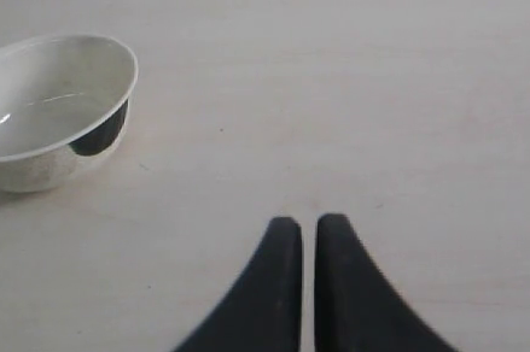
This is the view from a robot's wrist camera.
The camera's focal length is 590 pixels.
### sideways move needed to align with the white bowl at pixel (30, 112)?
Left: 0.188 m

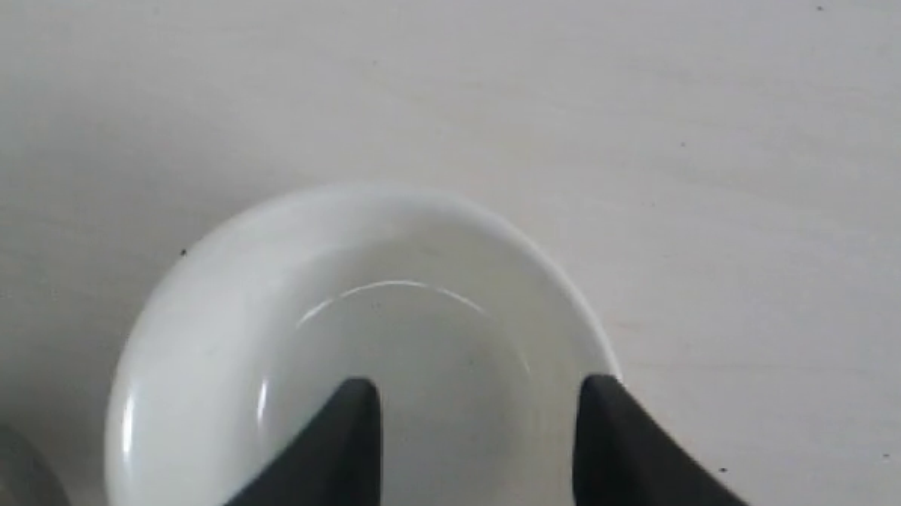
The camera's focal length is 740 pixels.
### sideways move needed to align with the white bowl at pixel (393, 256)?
Left: 0.022 m

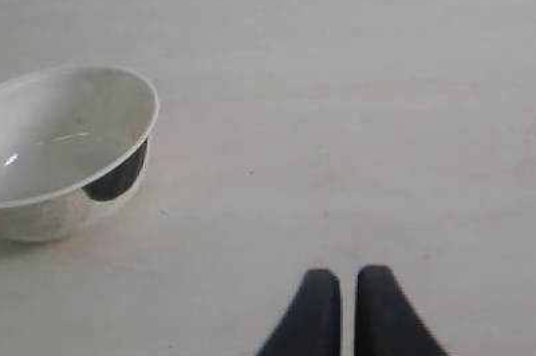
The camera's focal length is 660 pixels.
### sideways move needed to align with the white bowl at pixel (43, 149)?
Left: 0.186 m

